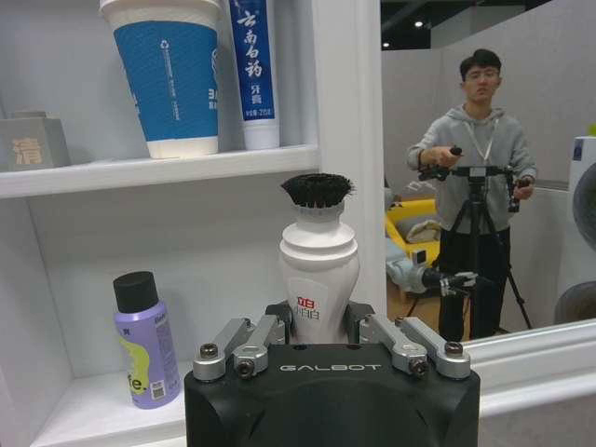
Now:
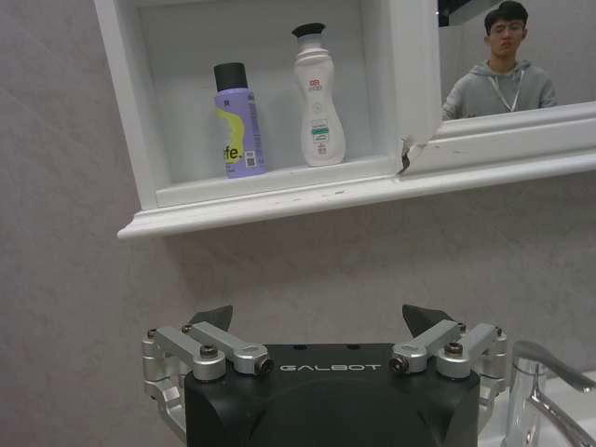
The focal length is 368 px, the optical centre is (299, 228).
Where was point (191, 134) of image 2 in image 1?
[94, 328]
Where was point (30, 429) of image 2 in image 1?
out of view
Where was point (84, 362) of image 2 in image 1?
out of view
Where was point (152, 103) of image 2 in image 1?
[37, 311]
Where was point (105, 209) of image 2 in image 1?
out of view
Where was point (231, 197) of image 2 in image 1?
out of view
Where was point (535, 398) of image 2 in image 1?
out of view
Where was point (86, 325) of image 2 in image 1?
out of view
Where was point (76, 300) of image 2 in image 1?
out of view
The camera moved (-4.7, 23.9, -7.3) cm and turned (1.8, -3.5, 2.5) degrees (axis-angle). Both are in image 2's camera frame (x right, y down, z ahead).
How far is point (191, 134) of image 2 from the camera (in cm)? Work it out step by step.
Match in image 1: (94, 328)
Lens distortion: small
Without the rotation = (94, 328) rotated by (-1.8, 3.5, -2.5) degrees = (125, 345)
Shift in y = 345 − 134 = 211 px
Pixels from centre = 345 − 228 = 117 px
Depth = (focal length × move down − pixels from centre × move ahead) ÷ shift = (368 × 23.9 − 117 × (-7.3)) ÷ 211 = (8795.2 − (-854.1)) ÷ 211 = 9649.3 ÷ 211 = 45.7 cm
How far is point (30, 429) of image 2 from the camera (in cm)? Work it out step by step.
Match in image 1: out of view, so can't triangulate
Depth by eye ≈ 51.6 cm
